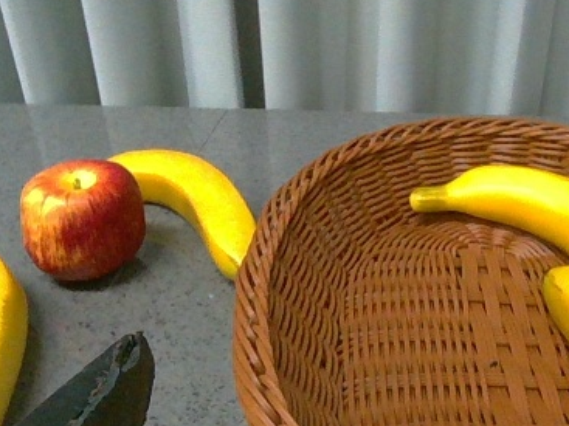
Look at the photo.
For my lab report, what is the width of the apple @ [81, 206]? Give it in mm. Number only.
68

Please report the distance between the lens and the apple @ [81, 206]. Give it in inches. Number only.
13.8

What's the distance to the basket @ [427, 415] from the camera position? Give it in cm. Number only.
27.6

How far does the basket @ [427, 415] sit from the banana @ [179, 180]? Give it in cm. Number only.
23.5

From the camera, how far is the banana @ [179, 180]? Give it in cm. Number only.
42.2

